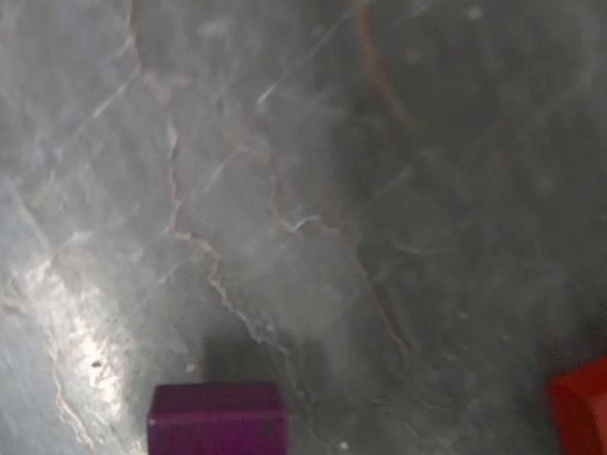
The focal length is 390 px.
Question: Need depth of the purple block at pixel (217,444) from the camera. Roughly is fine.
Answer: 7 centimetres.

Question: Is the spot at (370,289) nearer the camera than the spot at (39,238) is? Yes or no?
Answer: No.

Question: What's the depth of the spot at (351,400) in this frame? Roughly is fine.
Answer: 11 centimetres.

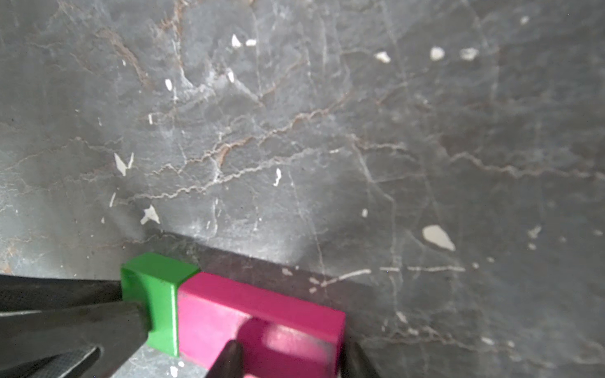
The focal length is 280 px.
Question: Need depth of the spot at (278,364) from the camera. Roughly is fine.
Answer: 9 centimetres.

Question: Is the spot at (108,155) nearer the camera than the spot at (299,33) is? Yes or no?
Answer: No.

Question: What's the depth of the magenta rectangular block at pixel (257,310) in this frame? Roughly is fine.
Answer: 9 centimetres.

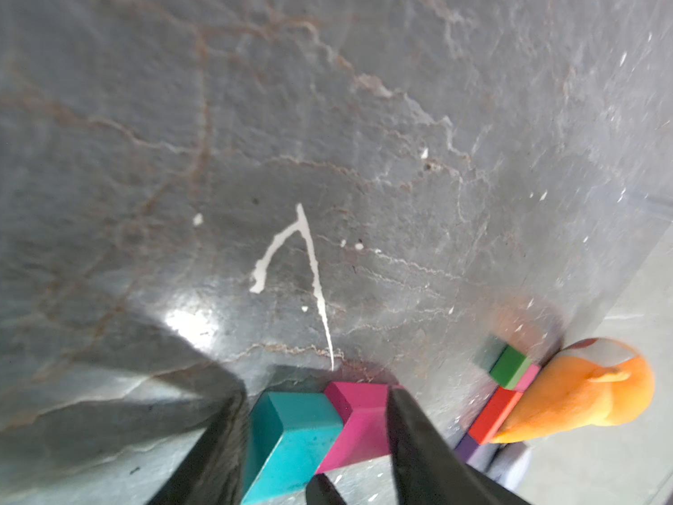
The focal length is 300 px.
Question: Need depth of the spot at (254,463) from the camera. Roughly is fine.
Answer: 9 centimetres.

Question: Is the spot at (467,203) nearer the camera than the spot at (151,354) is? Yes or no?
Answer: No.

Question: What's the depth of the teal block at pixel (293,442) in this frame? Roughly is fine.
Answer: 9 centimetres.

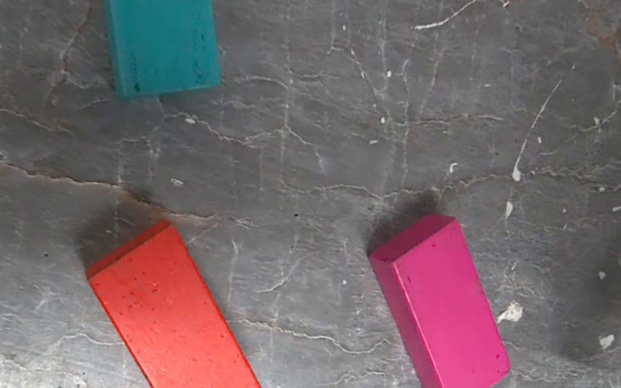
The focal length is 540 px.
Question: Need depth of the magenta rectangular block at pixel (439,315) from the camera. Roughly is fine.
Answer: 20 centimetres.

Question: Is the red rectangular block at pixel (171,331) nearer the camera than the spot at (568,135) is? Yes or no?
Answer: Yes.

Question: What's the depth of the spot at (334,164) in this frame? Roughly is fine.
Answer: 19 centimetres.

